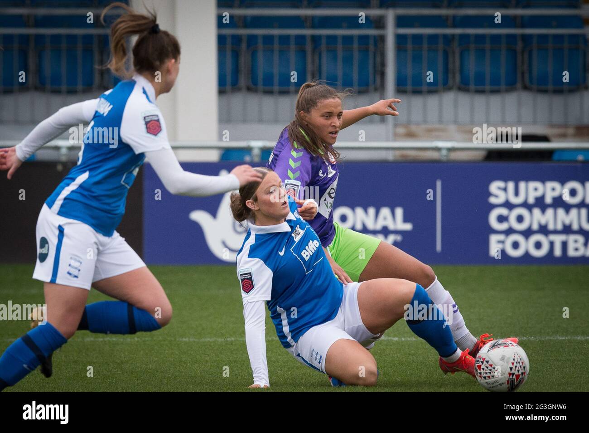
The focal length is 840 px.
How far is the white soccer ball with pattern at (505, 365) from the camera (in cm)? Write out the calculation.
Endpoints: (474, 365), (529, 365)
Physical size ≈ 27.1 cm
Size in pixels = 529 − 474 = 55 px
Distance = focal length × physical size ÷ size in pixels = 840 × 27.1 ÷ 55 = 413.9 cm
